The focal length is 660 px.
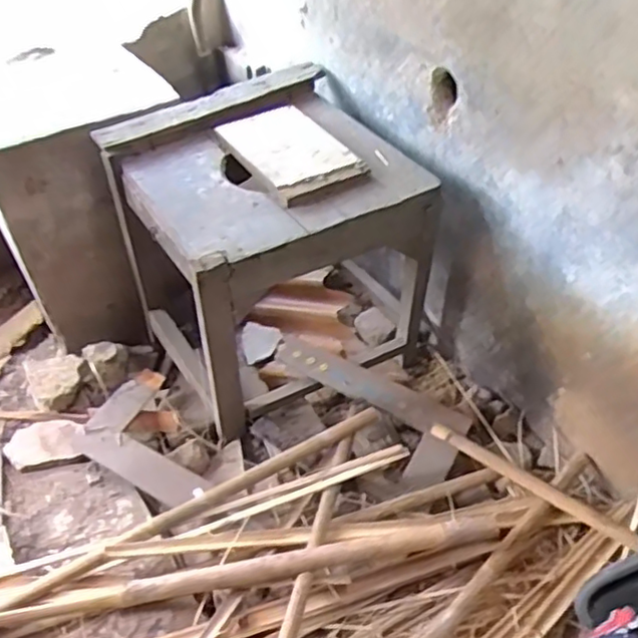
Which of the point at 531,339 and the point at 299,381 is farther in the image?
the point at 299,381

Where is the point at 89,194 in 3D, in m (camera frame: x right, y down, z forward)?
(-0.409, -0.223, 1.181)

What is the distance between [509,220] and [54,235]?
33.49 inches

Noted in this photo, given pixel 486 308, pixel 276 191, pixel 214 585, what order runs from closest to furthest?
1. pixel 214 585
2. pixel 276 191
3. pixel 486 308

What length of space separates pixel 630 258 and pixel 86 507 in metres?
0.925

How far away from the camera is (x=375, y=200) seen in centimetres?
102.1

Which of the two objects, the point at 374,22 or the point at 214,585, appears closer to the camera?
the point at 214,585

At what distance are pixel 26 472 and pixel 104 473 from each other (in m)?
0.136

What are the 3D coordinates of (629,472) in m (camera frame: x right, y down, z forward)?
(0.489, 0.243, 1.041)

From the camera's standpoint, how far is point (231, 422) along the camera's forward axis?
118.0 centimetres

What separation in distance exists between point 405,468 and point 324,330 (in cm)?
40.6

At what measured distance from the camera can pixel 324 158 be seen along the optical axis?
105.8cm

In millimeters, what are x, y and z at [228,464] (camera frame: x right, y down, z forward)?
(-164, 264, 1196)

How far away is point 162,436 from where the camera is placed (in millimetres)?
1224

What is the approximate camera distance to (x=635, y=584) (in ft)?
2.929

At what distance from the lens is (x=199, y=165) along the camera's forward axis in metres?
1.156

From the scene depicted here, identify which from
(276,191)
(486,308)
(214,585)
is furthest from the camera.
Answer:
(486,308)

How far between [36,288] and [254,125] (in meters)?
0.543

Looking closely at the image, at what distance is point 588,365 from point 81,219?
927mm

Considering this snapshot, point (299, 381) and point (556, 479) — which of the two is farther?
point (299, 381)

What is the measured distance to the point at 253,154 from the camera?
1.087 meters

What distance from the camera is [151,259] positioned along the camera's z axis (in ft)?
4.186

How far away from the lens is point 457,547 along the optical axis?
3.343ft
